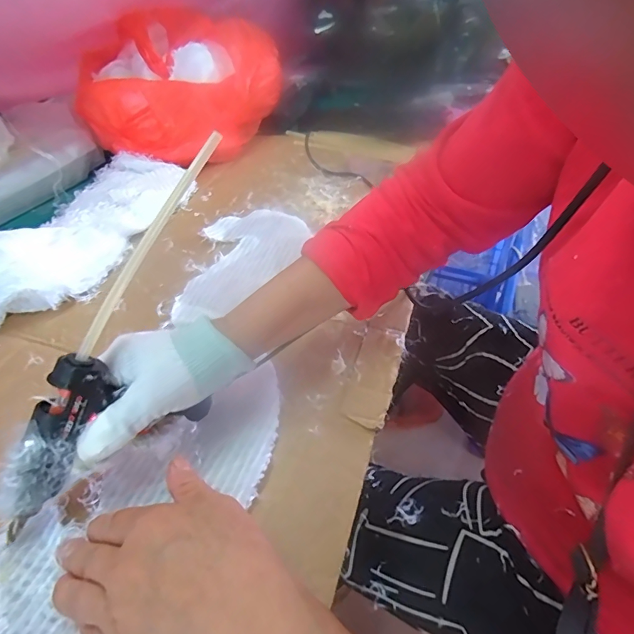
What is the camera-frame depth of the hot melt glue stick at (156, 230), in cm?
26.1
